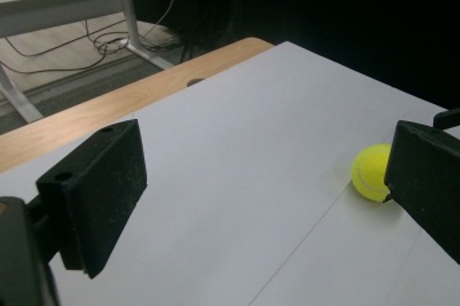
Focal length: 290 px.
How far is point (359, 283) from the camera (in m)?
0.27
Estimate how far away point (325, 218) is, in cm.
32.5
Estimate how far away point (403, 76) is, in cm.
113.4
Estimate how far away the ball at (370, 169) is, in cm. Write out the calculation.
Real size ≈ 6.1 cm
Edges: (369, 199), (371, 146)
Size in pixels = √((371 − 369)² + (199 − 146)²) = 53 px
Distance from the camera = focal length × real size / size in pixels = 290 × 6.1 / 53 = 33.4 cm
